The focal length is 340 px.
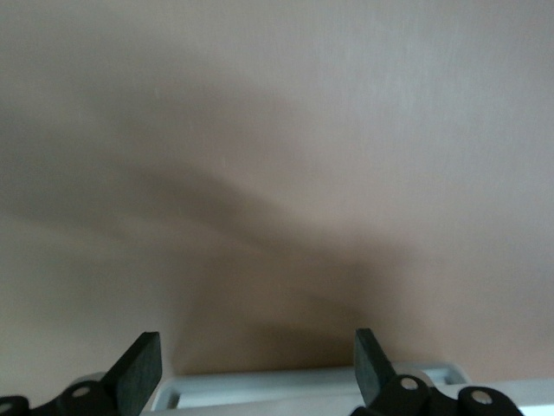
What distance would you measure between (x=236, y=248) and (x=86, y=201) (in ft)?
0.39

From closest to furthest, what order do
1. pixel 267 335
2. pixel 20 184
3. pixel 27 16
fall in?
1. pixel 27 16
2. pixel 20 184
3. pixel 267 335

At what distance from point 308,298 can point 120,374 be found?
193 millimetres

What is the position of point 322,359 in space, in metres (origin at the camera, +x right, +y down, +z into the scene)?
(0.041, 0.140, 0.317)

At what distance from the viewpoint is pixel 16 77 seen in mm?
221

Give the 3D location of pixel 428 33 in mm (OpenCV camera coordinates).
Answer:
(94, -113, 211)

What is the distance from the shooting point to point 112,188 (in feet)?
0.82

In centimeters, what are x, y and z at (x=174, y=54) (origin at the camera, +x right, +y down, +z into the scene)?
(-6.8, -10.2, 21.6)

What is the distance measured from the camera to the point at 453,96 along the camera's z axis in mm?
225

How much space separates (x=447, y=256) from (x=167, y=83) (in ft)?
0.82

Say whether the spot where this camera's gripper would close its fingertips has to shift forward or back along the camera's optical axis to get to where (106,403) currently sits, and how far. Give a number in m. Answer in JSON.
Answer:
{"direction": "back", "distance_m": 0.067}

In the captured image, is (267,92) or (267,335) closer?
(267,92)

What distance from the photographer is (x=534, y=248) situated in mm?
270

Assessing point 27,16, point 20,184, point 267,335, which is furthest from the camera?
point 267,335

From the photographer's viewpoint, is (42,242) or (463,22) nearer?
(463,22)

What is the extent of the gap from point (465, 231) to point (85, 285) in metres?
0.32

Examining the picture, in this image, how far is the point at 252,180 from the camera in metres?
0.25

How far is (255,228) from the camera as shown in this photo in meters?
0.26

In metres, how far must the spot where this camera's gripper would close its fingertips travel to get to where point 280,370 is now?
0.18

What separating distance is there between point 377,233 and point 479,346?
15.9 centimetres

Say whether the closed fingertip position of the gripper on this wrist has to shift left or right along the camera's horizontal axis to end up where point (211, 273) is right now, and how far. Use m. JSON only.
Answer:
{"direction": "left", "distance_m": 0.047}

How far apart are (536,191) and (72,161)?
346 millimetres

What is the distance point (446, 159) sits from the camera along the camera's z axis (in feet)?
0.79

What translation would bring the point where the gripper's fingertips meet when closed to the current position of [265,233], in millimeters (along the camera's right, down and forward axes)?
(-1, -45, 102)

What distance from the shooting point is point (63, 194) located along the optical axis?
0.25 meters

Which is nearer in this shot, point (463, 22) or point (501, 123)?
point (463, 22)

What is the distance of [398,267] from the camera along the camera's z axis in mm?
277
